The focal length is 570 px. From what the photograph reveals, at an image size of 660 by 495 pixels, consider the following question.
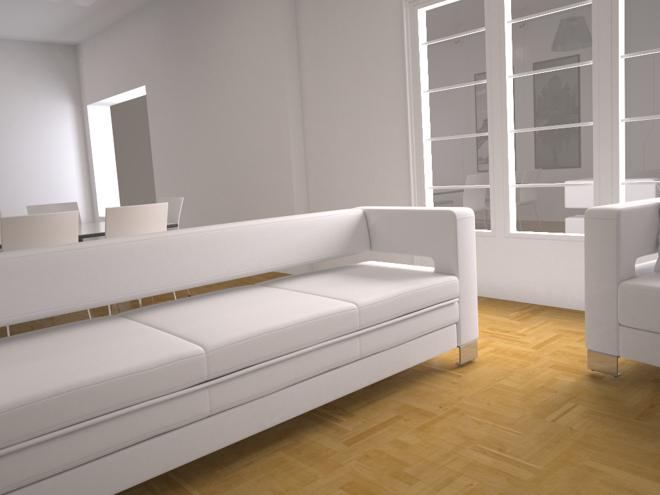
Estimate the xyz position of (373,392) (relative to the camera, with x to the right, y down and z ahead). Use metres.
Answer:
(0.21, 0.77, 2.80)

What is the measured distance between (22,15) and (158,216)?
560 cm

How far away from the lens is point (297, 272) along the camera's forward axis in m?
6.09

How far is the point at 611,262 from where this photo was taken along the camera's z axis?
2.69 m

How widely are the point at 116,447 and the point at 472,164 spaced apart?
11.7 feet

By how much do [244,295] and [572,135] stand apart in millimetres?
2636

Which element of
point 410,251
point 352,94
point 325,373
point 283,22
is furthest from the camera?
point 283,22

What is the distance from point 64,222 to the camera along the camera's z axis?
383cm

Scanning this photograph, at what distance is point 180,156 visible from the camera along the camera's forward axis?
7658 millimetres

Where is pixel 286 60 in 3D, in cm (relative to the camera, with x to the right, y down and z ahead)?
(-44, -178, 583)

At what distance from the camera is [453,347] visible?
2.99 m

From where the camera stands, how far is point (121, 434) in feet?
5.88

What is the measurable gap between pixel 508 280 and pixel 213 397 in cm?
302

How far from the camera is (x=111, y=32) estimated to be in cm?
878

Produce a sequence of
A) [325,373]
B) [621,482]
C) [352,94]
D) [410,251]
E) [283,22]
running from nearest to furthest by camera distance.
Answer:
1. [621,482]
2. [325,373]
3. [410,251]
4. [352,94]
5. [283,22]

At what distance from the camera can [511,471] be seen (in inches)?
79.5

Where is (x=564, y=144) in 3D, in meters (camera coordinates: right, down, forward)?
(1.65, -0.64, 4.03)

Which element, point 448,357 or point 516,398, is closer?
point 516,398

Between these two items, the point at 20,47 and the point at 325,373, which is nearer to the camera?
the point at 325,373

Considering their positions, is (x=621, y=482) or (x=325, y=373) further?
(x=325, y=373)

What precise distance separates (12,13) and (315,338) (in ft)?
25.9

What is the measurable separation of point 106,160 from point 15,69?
6.47ft

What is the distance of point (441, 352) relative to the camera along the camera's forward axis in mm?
2917
